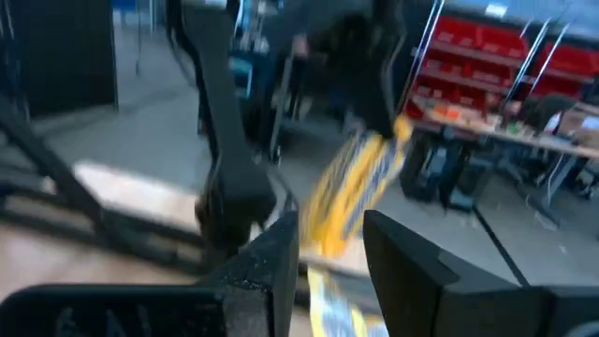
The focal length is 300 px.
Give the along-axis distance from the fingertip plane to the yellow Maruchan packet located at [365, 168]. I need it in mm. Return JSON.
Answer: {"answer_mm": 115}
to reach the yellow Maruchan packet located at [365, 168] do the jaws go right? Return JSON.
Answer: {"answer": true}
